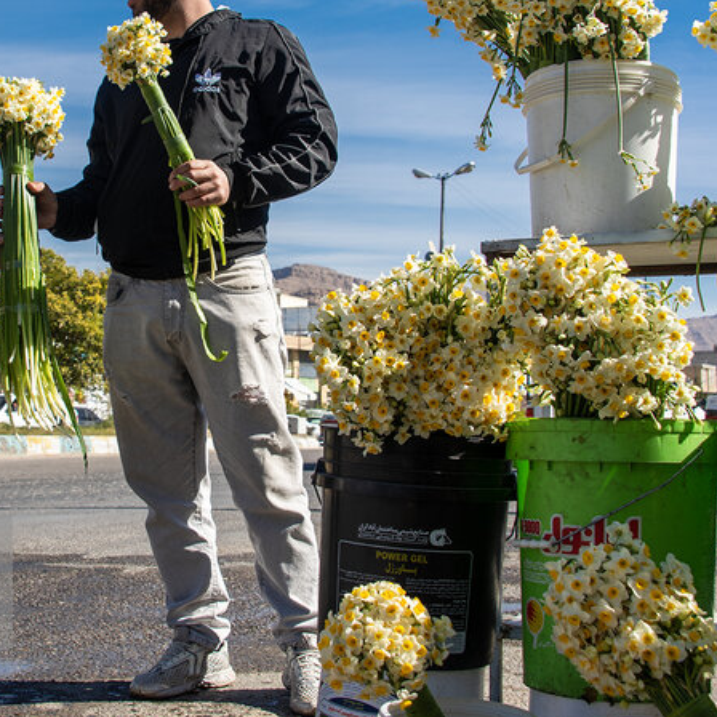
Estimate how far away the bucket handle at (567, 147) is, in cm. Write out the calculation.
Opposite edges: (513, 161), (657, 161)
Real size ≈ 35.4 cm
Apparent size = 657 − 513 = 144 px
Focal length ≈ 1070 px
Depth = focal length × real size / apparent size = 1070 × 35.4 / 144 = 263.0 cm
